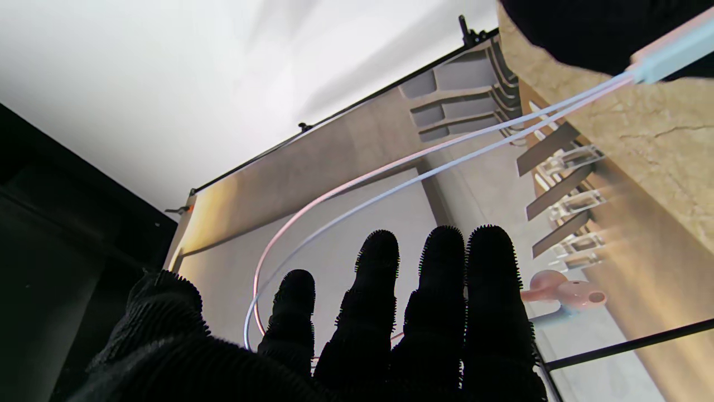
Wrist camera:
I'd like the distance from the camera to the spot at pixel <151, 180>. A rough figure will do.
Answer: About 203 centimetres from the camera.
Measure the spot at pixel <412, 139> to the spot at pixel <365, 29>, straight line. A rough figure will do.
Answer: The distance is about 83 centimetres.
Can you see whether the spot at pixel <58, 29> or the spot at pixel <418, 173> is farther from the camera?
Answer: The spot at pixel <58, 29> is more distant.
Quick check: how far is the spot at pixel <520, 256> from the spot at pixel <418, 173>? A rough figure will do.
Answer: That's roughly 32 centimetres.
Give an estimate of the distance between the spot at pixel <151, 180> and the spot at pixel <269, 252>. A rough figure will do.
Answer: I get 168 centimetres.
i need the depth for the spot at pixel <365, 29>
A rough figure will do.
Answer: The camera is 139 centimetres from the spot at pixel <365, 29>.
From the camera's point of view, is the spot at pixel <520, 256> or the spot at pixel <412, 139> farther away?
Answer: The spot at pixel <412, 139> is more distant.
